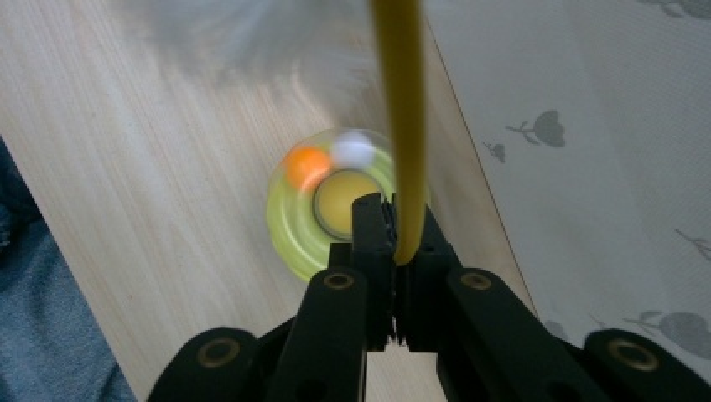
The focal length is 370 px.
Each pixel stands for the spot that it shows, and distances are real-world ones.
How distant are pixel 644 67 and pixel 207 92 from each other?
21.8 centimetres

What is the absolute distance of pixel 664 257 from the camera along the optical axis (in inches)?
5.48

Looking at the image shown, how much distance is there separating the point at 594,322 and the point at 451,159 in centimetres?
12.6

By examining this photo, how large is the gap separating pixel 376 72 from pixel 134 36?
15.1 cm

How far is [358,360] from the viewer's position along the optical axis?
5.3 centimetres

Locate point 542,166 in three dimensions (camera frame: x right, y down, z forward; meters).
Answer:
(0.097, -0.018, 0.187)

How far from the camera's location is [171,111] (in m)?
0.23

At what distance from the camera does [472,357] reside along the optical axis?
6.0 cm

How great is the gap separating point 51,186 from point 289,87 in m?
0.15

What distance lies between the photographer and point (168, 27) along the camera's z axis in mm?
223

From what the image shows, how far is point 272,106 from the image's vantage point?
23.3cm

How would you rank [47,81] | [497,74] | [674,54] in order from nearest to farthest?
[674,54], [497,74], [47,81]

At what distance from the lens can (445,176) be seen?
0.820 ft

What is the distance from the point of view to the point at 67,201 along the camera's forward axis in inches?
8.57

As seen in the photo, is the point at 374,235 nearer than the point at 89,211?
Yes

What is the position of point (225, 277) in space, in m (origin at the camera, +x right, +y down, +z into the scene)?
(-0.082, 0.049, 0.231)

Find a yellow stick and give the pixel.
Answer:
(403, 126)

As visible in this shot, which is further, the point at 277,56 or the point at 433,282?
the point at 277,56
